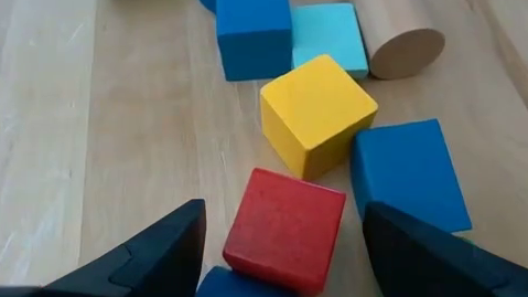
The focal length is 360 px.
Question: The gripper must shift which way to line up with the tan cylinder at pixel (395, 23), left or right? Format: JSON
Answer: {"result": "right"}

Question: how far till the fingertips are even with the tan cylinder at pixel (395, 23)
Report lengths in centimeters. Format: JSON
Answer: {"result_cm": 5.1}

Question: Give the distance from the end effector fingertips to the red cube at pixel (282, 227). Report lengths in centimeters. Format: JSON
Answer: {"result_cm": 0.6}

